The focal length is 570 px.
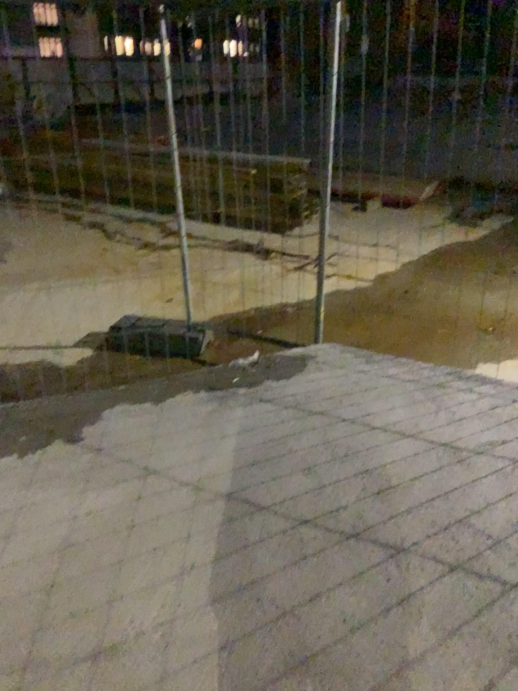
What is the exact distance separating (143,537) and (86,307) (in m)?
2.66

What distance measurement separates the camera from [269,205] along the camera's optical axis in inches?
121

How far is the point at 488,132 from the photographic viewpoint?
2.47 meters

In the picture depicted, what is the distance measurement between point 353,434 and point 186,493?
736mm

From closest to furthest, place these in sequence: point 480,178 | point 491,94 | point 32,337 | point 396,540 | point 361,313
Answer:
point 396,540 → point 491,94 → point 480,178 → point 32,337 → point 361,313

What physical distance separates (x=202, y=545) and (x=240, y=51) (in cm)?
237

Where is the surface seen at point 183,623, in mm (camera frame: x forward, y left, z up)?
(1606, 208, -799)

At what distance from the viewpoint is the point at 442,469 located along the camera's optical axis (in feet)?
7.00

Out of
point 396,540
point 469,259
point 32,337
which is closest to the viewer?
point 396,540

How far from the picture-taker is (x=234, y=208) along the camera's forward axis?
3199 millimetres

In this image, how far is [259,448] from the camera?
7.73ft

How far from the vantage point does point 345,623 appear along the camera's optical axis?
5.13 feet

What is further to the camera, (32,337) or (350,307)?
(350,307)

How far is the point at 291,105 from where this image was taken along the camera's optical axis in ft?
9.08

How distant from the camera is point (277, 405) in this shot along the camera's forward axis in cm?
266

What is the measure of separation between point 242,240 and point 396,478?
1.62 m

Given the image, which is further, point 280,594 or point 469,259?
point 469,259

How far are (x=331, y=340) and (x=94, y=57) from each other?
2301 millimetres

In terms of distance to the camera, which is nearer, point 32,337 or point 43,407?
point 43,407

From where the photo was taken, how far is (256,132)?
298 cm

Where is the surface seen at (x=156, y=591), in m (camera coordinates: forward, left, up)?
(1.72, 0.30, -0.76)

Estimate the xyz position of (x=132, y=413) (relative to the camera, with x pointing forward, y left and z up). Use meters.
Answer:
(2.68, 0.59, -0.35)

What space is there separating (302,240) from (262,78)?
0.84 metres
